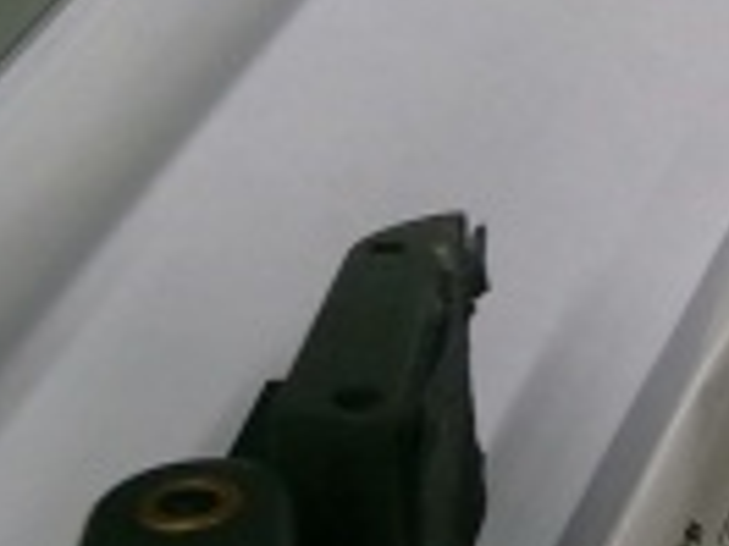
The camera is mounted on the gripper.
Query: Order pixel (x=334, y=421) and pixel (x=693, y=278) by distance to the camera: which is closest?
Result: Pixel (x=334, y=421)
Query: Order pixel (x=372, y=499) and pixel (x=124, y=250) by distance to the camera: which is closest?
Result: Pixel (x=372, y=499)
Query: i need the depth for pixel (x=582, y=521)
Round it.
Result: 0.11 m
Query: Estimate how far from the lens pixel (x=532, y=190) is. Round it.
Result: 0.13 m
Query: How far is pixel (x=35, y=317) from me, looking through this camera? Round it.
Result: 0.13 m
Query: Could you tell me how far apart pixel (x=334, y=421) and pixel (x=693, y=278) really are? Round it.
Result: 0.06 m
